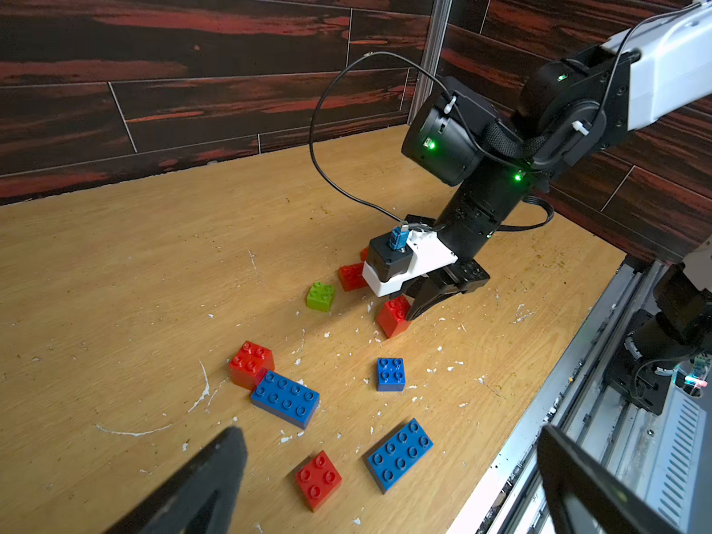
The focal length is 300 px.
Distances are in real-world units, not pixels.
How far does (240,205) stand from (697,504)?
728mm

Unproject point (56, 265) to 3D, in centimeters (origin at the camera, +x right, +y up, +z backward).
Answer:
(-39.2, 0.1, -43.4)

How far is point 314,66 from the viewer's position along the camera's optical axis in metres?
0.676

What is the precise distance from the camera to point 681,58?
19.1cm

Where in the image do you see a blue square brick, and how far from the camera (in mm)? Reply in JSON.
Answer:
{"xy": [390, 374], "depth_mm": 347}

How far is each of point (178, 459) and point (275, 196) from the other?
1.386 ft

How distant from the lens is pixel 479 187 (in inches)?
10.75

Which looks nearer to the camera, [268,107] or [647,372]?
[647,372]

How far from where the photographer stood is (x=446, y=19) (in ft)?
2.590

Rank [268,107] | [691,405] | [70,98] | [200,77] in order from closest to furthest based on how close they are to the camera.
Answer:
[691,405], [70,98], [200,77], [268,107]

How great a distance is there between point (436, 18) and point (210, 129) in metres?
0.651

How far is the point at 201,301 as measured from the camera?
1.366 feet

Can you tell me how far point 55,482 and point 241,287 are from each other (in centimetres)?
23.5

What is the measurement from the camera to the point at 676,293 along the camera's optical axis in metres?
0.335

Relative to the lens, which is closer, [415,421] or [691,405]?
[415,421]

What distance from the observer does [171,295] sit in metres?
0.418

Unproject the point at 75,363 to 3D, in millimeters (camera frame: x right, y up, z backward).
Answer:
(-297, -96, -348)

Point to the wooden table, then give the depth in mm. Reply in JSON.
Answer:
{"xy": [445, 343], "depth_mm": 408}

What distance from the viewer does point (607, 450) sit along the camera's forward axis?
327 mm
